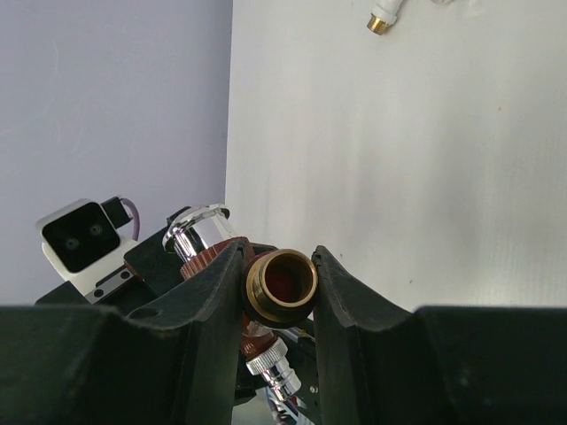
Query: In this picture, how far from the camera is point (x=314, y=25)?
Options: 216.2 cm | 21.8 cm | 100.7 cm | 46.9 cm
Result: 46.9 cm
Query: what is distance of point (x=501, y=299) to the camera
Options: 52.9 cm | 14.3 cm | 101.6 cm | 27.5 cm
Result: 27.5 cm
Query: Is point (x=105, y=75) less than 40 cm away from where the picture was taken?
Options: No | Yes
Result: No
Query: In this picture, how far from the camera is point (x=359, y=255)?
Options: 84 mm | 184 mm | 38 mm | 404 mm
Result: 404 mm
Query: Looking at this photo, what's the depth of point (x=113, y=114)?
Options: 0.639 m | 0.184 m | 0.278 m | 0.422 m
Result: 0.639 m
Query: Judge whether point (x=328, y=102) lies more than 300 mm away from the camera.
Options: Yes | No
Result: Yes
